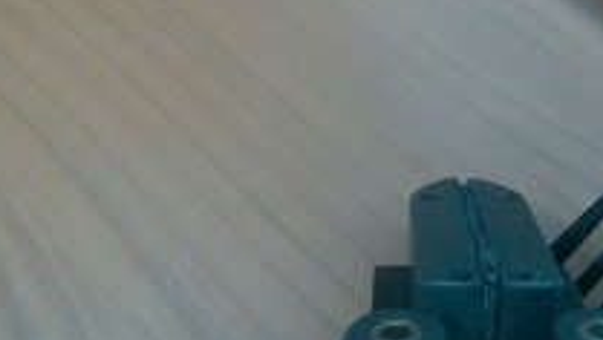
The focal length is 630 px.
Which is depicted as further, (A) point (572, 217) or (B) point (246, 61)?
(B) point (246, 61)

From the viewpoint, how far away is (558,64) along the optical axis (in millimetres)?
116

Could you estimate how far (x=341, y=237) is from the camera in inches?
4.54

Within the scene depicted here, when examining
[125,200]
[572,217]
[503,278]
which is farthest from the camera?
[125,200]

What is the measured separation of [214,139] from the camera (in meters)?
0.127

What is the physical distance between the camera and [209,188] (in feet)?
0.407

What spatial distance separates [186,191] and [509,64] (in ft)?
0.219

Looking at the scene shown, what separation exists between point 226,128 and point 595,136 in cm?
7.1

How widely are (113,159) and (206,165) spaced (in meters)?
0.019

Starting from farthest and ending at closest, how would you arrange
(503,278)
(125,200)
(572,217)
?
(125,200) > (572,217) > (503,278)

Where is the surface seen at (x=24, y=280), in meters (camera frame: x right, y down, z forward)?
(-0.051, 0.021, 0.126)

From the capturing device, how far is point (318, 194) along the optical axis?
11.9cm

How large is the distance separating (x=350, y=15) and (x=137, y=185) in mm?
54

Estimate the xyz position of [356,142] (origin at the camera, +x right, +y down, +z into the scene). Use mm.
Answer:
(11, -5, 120)

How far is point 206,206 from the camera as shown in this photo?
0.123 meters

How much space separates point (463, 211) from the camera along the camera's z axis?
0.087m

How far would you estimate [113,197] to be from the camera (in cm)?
12.8

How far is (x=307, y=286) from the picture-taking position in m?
0.114

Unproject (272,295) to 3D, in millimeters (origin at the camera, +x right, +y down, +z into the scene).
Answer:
(-5, 23, 115)

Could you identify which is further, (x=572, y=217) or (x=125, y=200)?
(x=125, y=200)

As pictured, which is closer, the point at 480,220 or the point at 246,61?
the point at 480,220

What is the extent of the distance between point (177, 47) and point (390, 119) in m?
0.047
